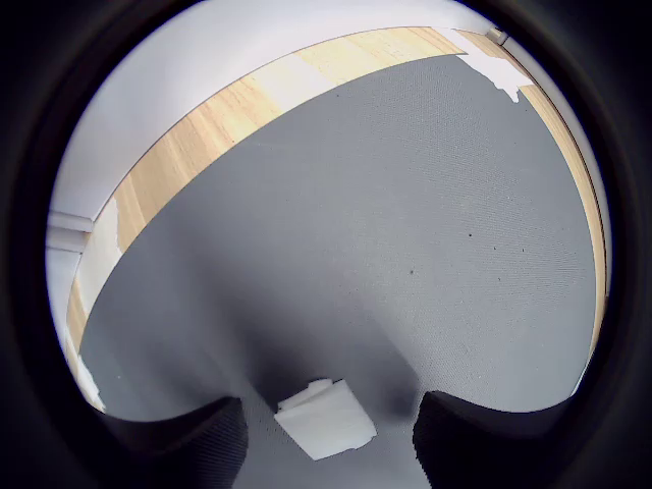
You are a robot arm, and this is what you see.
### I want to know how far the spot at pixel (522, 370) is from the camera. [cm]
8.6

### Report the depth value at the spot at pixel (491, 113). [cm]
9.5

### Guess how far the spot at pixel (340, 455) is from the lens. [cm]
8.0

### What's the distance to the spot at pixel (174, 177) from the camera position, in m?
0.087

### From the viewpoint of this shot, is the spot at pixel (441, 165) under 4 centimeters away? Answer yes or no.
no

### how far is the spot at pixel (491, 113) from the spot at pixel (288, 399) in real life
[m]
0.146

